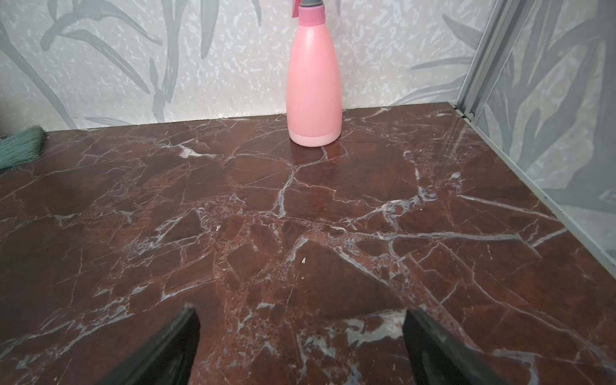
Aligning the TCP with the pink bottle requires a shift to the right.
Depth-wise, along the approach, the pink bottle lies in front of the fingers by 24 cm.
